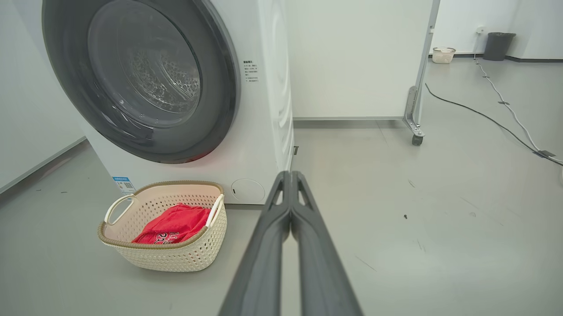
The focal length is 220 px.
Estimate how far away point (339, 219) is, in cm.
66.0
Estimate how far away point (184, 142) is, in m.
0.525
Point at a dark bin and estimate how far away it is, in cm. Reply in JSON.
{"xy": [499, 46], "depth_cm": 211.4}
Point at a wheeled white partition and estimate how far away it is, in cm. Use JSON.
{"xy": [413, 88], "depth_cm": 96.6}
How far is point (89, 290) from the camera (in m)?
0.532
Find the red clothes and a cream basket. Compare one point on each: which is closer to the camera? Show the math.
Red clothes: at (173, 224), depth ≈ 56.0 cm
Cream basket: at (176, 259), depth ≈ 50.3 cm
Depths: 50.3 < 56.0
Closer to the camera: cream basket
